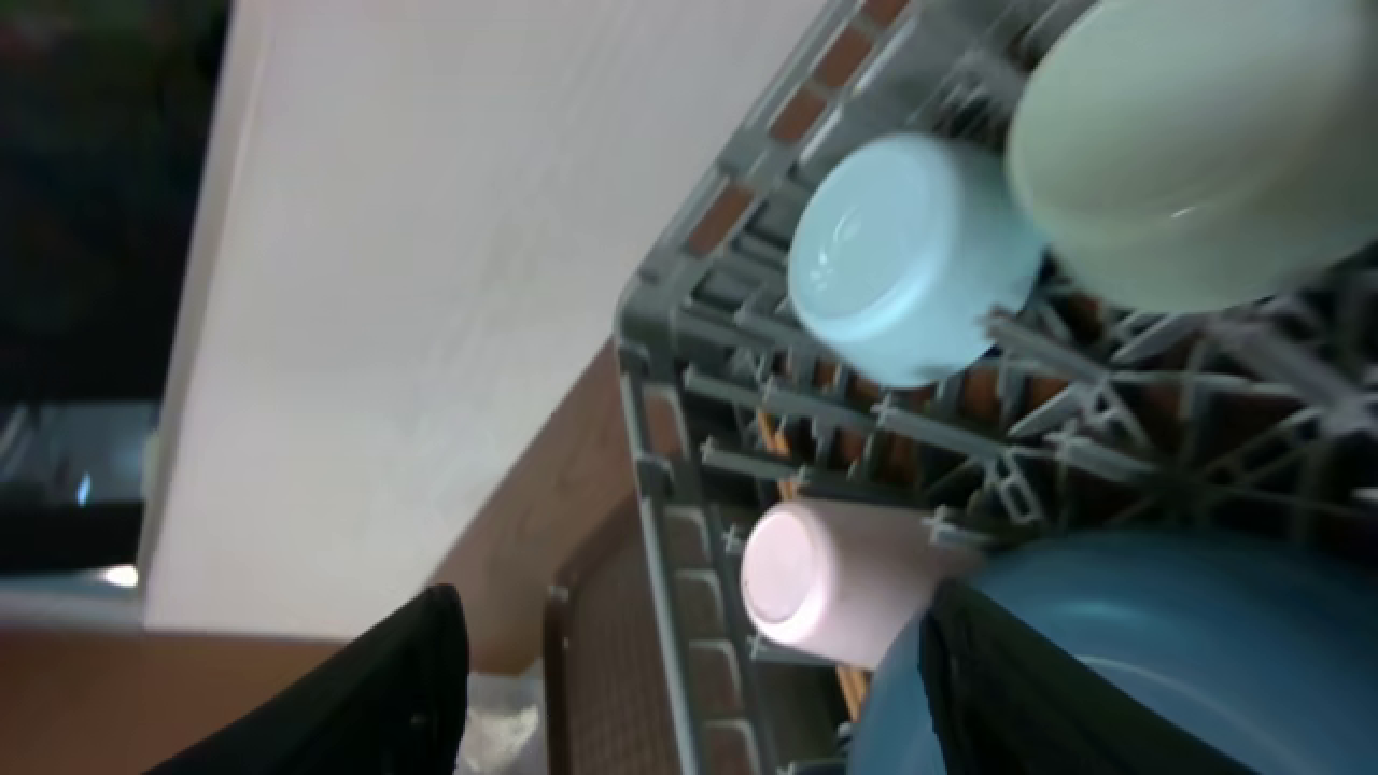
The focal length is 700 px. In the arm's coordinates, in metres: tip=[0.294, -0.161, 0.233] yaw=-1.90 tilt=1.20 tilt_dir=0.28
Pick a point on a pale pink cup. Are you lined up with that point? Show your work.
Pale pink cup: pixel (845, 562)
Going straight down, the gripper lands at: (1199, 673)
Gap right in the image ~ -0.102 m
Gap up in the image ~ 0.042 m
Image right, in the arm's axes = (cos(yaw), sin(yaw)) = (cos(-1.90), sin(-1.90)) = (-0.323, -0.946)
Image up, in the arm's axes = (-sin(yaw), cos(yaw)) = (0.946, -0.323)
Move = gap right * image right + gap up * image up = -0.102 * (-0.323, -0.946) + 0.042 * (0.946, -0.323) = (0.073, 0.083) m
Target = tip + move = (0.294, -0.161) + (0.073, 0.083) = (0.367, -0.078) m
Distance to move = sqrt(0.073**2 + 0.083**2) = 0.111 m
Lined up (within 0.02 m)? 0.111 >= 0.02, so no
